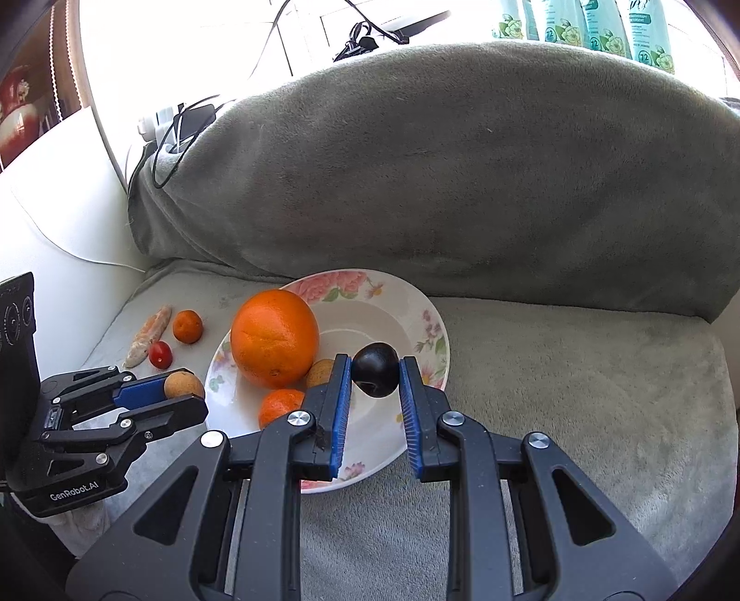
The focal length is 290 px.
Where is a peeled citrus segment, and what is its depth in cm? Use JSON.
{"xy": [150, 335], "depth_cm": 27.9}
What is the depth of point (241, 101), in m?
0.171
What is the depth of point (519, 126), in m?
0.124
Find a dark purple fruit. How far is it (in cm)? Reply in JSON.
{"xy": [376, 370], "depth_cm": 11.2}
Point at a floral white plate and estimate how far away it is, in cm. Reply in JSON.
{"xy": [384, 318], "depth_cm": 21.3}
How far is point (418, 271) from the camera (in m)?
0.239
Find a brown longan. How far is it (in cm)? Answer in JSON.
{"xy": [319, 373], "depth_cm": 17.3}
